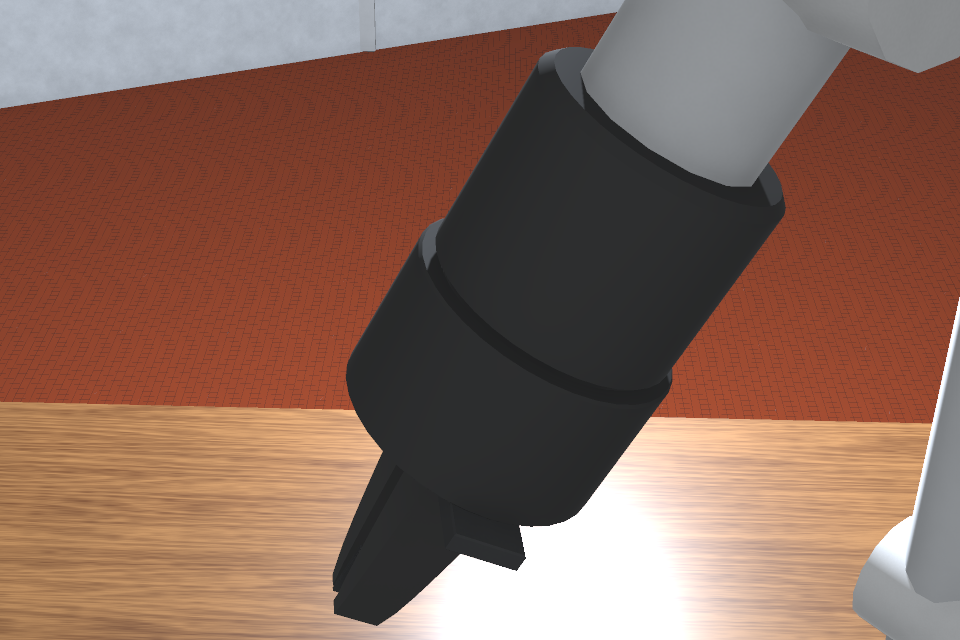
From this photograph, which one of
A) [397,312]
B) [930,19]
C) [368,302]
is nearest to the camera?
[930,19]

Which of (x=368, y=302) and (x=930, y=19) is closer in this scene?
(x=930, y=19)

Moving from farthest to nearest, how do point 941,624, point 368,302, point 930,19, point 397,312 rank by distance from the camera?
point 368,302 > point 941,624 > point 397,312 > point 930,19

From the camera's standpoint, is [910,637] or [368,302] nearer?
[910,637]

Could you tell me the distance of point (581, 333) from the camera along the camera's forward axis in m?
0.348

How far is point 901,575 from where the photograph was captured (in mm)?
775

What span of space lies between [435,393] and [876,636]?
2.223 feet

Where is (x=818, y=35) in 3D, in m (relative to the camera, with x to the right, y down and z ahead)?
(0.078, -0.065, 0.321)

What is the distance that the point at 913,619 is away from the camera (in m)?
0.768

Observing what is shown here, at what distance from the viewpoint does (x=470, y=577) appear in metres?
0.990

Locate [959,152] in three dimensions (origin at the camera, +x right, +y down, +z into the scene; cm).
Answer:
(115.5, -40.4, 337.4)

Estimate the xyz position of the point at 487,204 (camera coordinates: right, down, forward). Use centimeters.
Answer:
(0.2, -2.9, 35.3)

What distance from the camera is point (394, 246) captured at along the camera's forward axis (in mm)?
2958

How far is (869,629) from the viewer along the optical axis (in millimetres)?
953

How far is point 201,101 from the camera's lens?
355.5 centimetres

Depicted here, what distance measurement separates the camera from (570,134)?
33.3 cm

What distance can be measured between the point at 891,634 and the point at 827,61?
1.764 ft

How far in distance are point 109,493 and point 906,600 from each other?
0.591 metres

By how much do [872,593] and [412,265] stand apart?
19.87 inches

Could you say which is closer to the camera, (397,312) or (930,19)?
(930,19)

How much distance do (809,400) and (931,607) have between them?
1793 mm

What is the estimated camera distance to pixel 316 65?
3759mm
